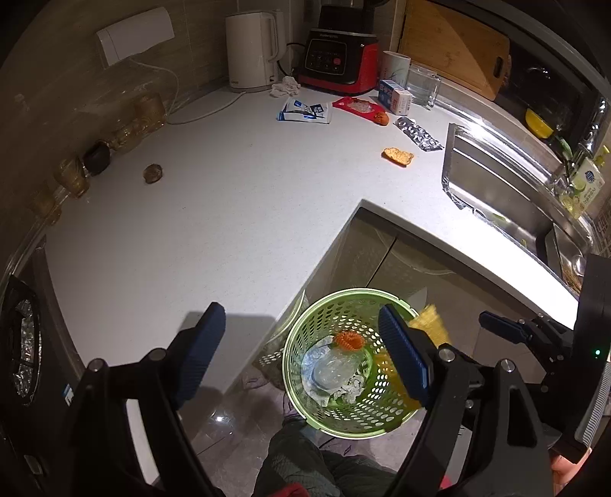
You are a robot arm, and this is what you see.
- Verify: pixel 361,374 has smaller depth from the camera than pixel 206,130.
- Nope
- Depth estimate for pixel 386,55, please. (Unit: centimetres)
- 46.9 centimeters
- Compute the depth of pixel 379,365 in camera coordinates. (Unit: centimetres)
- 54.2 centimeters
- Compared with pixel 170,427, is pixel 465,108 farther from the camera?
- Yep
- How far from the camera would you say pixel 240,71 is (centimetres)?
- 49.7 centimeters
- Based on this photo, what's the distance between pixel 361,374 and pixel 379,365 (centimetres)?
- 5.4 centimeters
